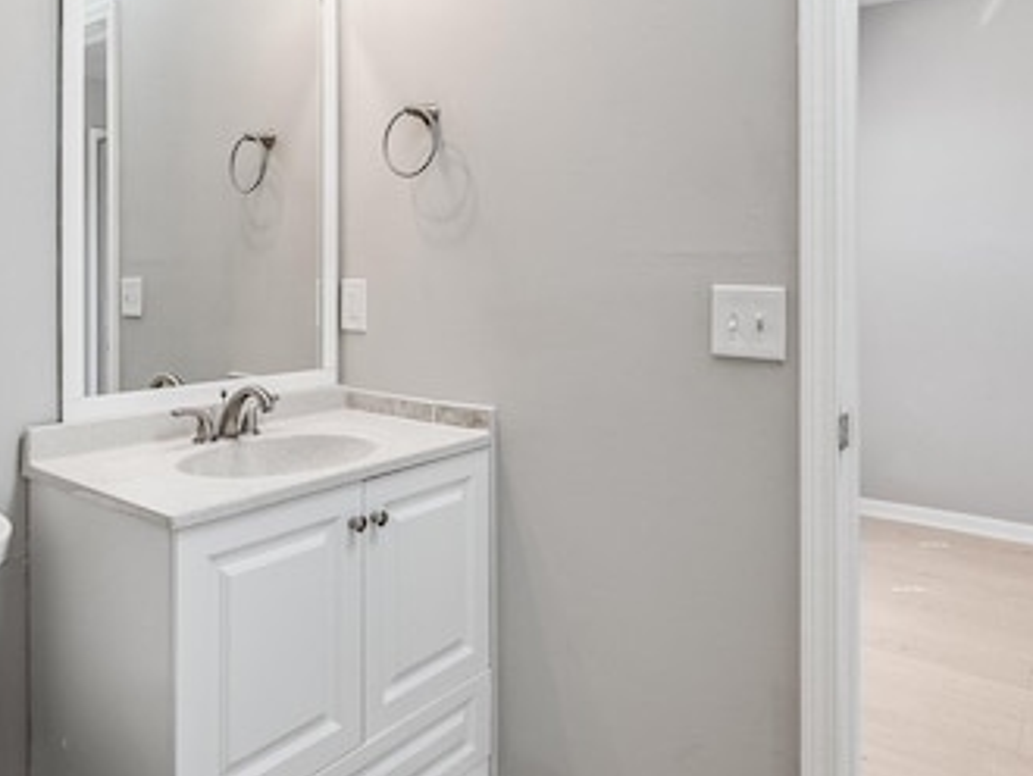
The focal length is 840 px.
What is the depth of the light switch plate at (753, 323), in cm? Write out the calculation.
Endpoints: (709, 323), (787, 323)
True size ≈ 13.5 cm
Size in the image = 787 - 709 = 78 px
Depth = focal length · true size / size in the image = 840 · 13.5 / 78 = 145.4 cm
